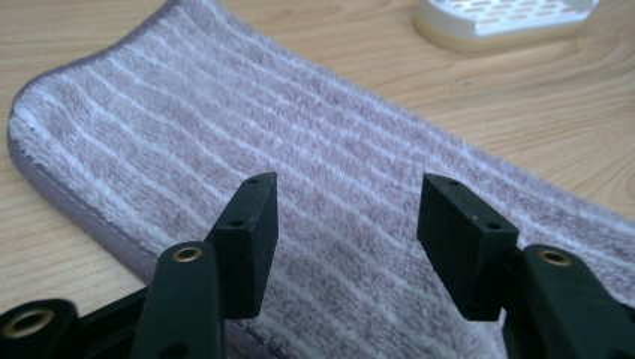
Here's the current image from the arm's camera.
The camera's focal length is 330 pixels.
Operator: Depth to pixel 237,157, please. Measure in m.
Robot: 0.168 m.
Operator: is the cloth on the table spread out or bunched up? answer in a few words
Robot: spread out flat
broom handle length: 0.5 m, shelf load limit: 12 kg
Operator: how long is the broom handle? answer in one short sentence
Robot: the broom handle is 0.5 m long.
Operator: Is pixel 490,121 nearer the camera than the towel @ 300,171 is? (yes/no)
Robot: No.
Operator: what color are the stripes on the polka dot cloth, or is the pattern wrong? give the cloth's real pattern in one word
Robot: striped
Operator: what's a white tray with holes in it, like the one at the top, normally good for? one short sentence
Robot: it's normally good for letting water drain off whatever is put on it.
